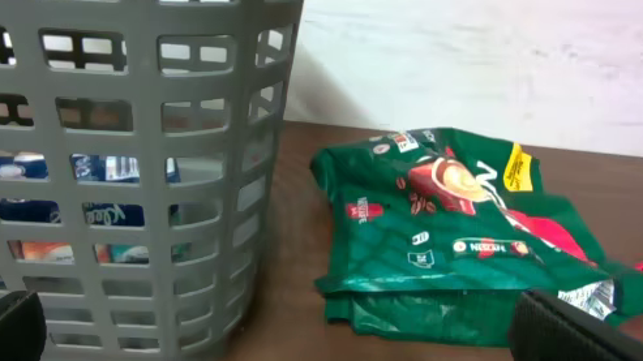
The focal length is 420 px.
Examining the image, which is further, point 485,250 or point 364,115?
point 364,115

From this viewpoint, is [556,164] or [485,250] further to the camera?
[556,164]

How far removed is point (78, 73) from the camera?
0.434 feet

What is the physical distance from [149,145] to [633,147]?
702mm

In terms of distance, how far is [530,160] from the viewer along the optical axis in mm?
452

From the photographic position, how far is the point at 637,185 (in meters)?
0.564

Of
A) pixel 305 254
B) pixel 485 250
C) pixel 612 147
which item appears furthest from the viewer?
pixel 612 147

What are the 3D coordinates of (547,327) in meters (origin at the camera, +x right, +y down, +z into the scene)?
(0.043, 0.028, 0.086)

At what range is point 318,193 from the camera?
46.5 cm

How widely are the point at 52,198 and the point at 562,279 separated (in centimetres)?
29.8

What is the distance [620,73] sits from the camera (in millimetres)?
581

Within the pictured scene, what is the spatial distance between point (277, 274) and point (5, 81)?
25.7 centimetres

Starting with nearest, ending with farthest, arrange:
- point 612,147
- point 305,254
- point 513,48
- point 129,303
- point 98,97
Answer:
point 98,97 < point 129,303 < point 305,254 < point 513,48 < point 612,147

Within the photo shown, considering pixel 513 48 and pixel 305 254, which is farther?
pixel 513 48

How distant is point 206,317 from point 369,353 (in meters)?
0.123

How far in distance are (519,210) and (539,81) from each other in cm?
27.1

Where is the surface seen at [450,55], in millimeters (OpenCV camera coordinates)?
(168, -165, 571)

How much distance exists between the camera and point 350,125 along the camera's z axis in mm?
628

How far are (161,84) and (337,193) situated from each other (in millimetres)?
278

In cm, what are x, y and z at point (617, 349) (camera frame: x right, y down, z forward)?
(4.6, 2.6, 7.0)

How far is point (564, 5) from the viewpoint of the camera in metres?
0.536

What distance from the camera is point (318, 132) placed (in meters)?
0.602

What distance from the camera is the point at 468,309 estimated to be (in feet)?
0.972
